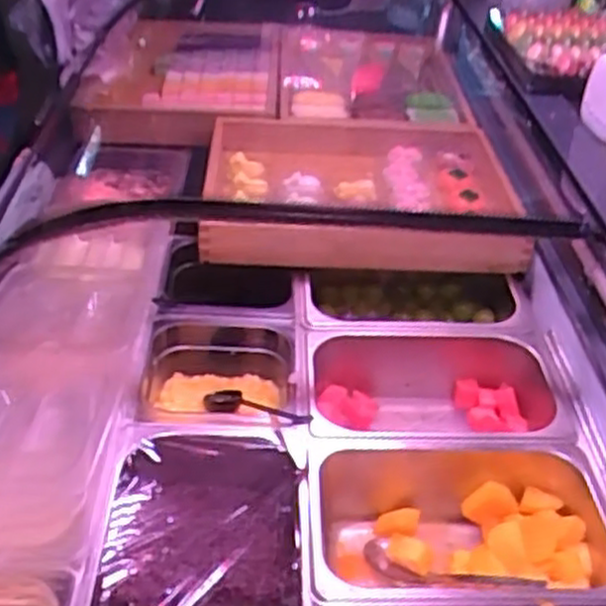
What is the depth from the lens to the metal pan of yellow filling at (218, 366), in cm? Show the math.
Opposite edges: (145, 371), (293, 360)
True size parallel to the image plane ≈ 15.4 cm
Apparent size = √((293 - 145)² + (371 - 360)²) = 148 px
Focal length ≈ 770 px
Distance = focal length × true size / apparent size = 770 × 15.4 / 148 = 80.1 cm
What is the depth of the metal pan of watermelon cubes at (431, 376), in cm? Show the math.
Opposite edges: (310, 386), (561, 391)
True size parallel to the image plane ≈ 26.4 cm
Apparent size = √((561 - 310)² + (391 - 386)²) = 251 px
Distance = focal length × true size / apparent size = 770 × 26.4 / 251 = 81.0 cm
